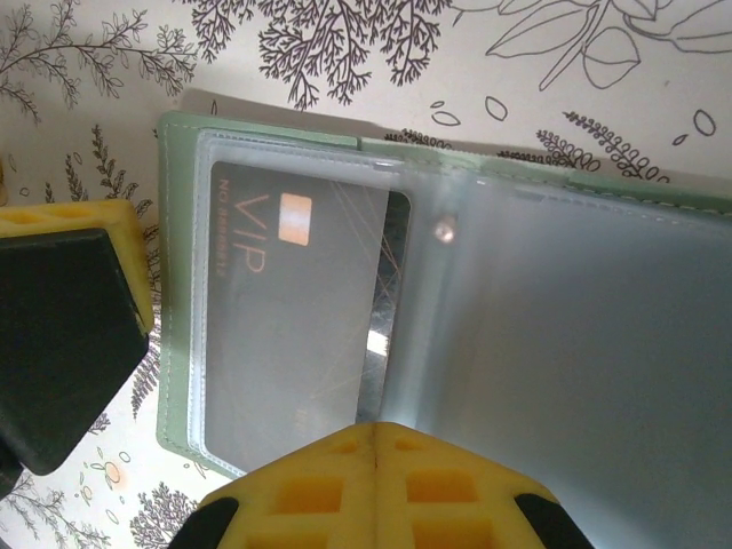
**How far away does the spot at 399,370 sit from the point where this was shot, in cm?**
10.9 cm

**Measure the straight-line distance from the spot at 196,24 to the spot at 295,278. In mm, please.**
73 mm

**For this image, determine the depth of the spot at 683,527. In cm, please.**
8.6 cm

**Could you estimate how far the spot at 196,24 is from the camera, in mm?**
118 mm

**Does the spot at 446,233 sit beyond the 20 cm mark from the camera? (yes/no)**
no

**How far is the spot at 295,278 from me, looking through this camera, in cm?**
11.7 cm

